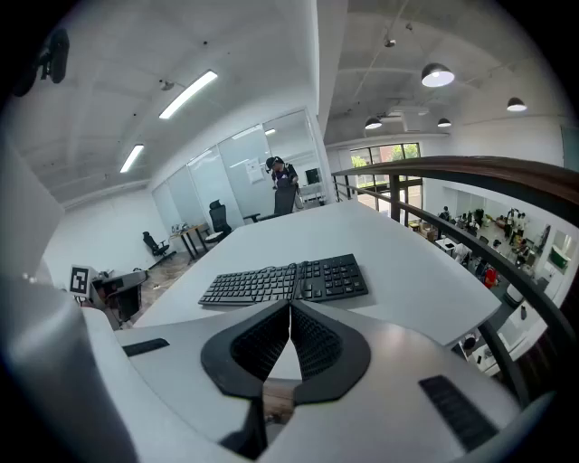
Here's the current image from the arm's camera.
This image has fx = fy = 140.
The nearer to the camera, of the keyboard near [286, 282] and the point at [391, 222], is the keyboard near [286, 282].
The z-distance from the camera to the point at [293, 193] is 1.57 m.
The direct distance between the keyboard near [286, 282] and the point at [359, 244] works out to 0.28 m.
The point at [172, 207] appears at a camera distance of 3.63 m.
